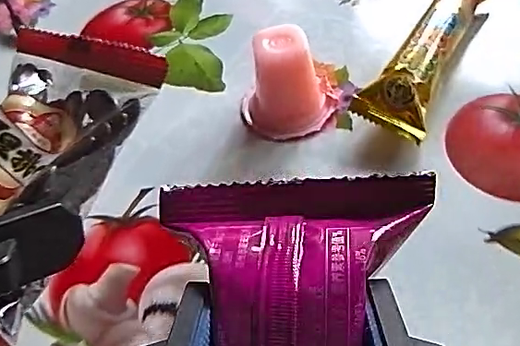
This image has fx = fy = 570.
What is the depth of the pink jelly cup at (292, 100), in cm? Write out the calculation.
Real span ≈ 5.2 cm
Edge pixels: (287, 140), (303, 31)
Apparent span = √((303 - 287)² + (140 - 31)²) = 110 px
Distance = focal length · real span / apparent span = 570 · 5.2 / 110 = 26.9 cm
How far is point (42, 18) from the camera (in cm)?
37.9
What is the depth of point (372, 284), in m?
0.11
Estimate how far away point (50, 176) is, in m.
0.14
